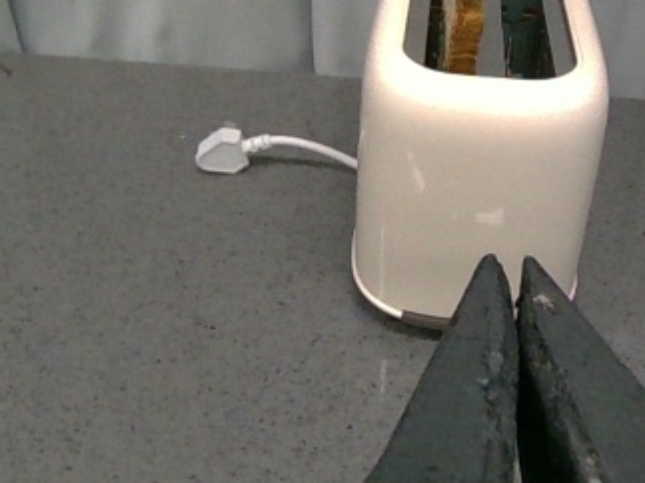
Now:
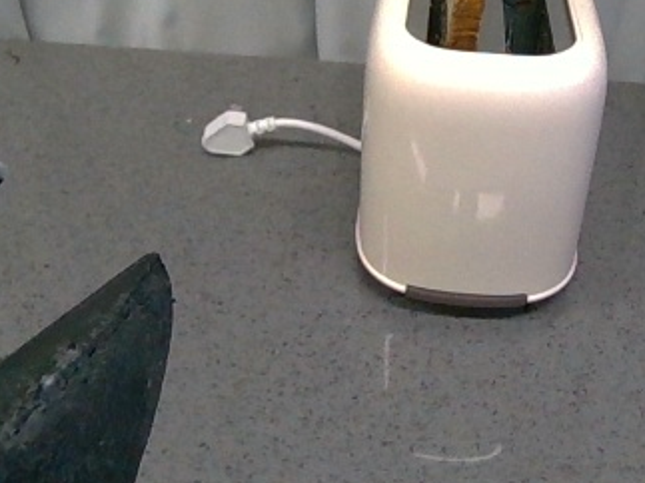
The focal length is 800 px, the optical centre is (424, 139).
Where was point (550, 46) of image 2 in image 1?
[550, 68]
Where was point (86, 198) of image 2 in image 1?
[77, 217]
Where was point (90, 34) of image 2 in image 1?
[84, 47]
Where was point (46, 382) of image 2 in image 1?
on the gripper
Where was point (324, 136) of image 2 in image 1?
[320, 154]
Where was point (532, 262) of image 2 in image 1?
hidden
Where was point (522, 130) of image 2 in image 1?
[521, 156]
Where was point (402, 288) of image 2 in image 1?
[398, 313]
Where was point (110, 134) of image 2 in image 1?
[103, 150]
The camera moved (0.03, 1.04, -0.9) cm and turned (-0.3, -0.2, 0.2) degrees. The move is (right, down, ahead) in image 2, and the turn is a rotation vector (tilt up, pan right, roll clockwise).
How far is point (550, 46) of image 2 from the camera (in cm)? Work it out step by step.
In image 1: (550, 68)
Lens distortion: small
With the camera's turn undone = (550, 68) rotated by (0.3, 0.2, -0.2) degrees = (553, 63)
Shift in y = 63 - 46 = 17 px
Pixels from centre = 63 - 139 = -76 px
Depth = (focal length × move down - pixels from centre × move ahead) / shift = (800 × 1.04 - (-76) × (-0.9)) / 17 = (832 - 68.4) / 17 = 763.6 / 17 = 44.9 cm
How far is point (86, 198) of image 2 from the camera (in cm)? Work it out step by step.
In image 1: (77, 217)
Lens distortion: small
With the camera's turn undone = (77, 217) rotated by (0.3, 0.2, -0.2) degrees = (81, 214)
Shift in y = 214 - 198 = 16 px
Pixels from centre = 214 - 139 = 75 px
Depth = (focal length × move down - pixels from centre × move ahead) / shift = (800 × 1.04 - 75 × (-0.9)) / 16 = (832 - (-67.5)) / 16 = 899.5 / 16 = 56.2 cm
